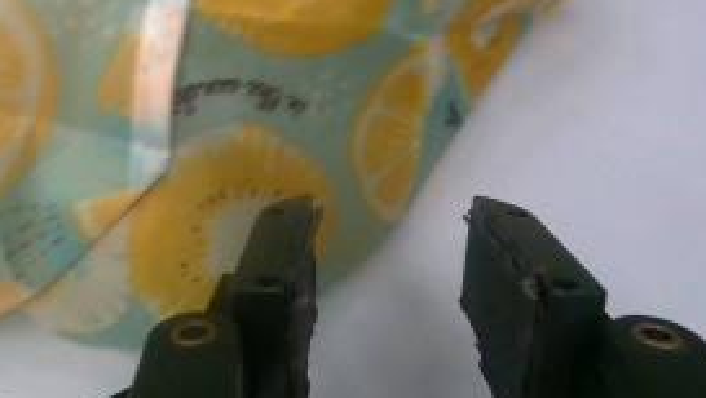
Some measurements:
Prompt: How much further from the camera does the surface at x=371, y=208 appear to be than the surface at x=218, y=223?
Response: 2.4 cm

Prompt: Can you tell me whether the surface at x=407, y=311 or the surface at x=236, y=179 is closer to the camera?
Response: The surface at x=236, y=179

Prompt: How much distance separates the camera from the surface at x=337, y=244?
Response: 13.7 cm

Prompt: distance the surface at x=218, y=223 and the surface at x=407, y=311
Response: 5.8 cm

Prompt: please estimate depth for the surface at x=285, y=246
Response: 8.5 cm

